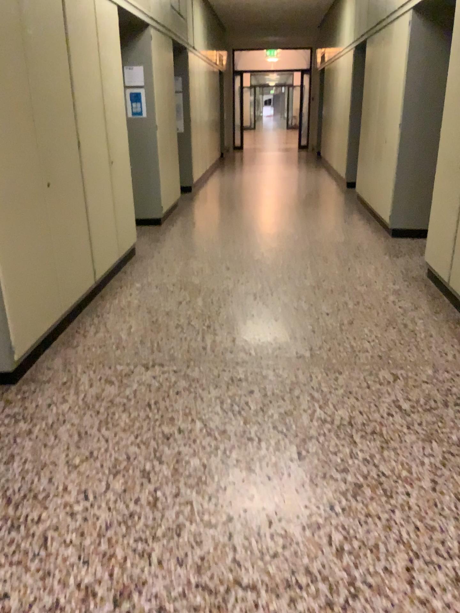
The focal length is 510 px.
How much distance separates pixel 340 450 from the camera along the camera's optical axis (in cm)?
221

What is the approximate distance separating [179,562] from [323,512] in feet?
1.80

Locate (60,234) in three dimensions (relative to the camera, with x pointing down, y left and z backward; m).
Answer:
(-0.40, 1.04, -3.16)

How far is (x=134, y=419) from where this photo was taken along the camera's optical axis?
245cm

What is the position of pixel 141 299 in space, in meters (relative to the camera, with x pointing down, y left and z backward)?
(0.00, 0.68, -3.97)

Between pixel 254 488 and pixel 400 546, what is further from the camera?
pixel 254 488

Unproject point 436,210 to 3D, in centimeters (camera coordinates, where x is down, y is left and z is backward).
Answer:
(-67, -156, -388)

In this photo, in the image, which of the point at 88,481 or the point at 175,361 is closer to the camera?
the point at 88,481

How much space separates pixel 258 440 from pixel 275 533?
0.53 meters

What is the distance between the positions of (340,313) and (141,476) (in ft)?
6.71

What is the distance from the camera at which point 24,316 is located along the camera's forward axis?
2.71 m

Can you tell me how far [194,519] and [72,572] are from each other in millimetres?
438

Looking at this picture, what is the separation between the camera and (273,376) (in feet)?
9.31

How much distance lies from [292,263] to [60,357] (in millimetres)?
2435

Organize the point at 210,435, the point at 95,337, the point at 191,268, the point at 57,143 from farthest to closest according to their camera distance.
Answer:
the point at 191,268 > the point at 95,337 > the point at 57,143 > the point at 210,435

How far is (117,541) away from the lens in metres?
1.76

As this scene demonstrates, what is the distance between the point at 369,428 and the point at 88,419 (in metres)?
1.31

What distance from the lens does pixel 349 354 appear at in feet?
10.0

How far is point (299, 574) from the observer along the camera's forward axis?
5.33 ft

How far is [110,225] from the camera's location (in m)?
4.16

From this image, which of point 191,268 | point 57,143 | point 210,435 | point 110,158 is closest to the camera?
point 210,435

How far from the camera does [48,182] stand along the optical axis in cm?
297

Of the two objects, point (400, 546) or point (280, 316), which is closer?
point (400, 546)
